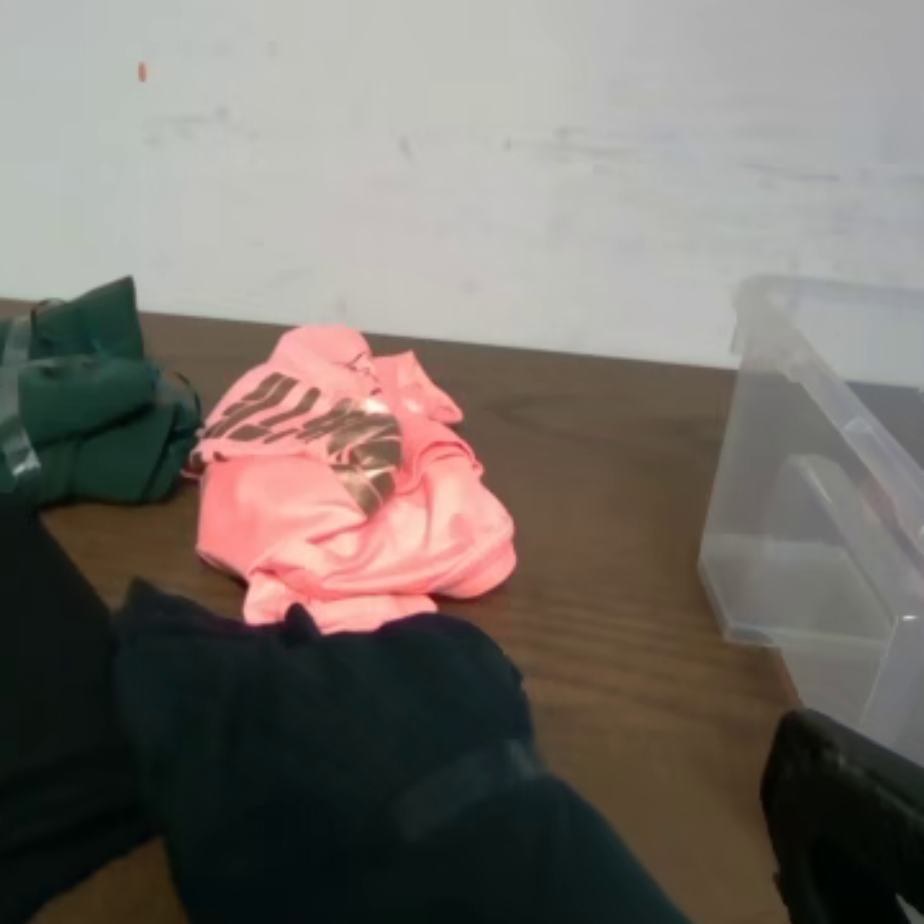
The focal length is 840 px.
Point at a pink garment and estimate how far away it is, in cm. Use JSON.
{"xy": [355, 517], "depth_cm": 34.3}
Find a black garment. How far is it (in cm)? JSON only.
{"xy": [355, 796], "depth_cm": 23.2}
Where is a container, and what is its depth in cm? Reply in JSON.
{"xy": [920, 568], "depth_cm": 21.1}
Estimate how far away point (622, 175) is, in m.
0.55
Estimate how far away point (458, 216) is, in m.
0.57
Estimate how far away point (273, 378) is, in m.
0.44
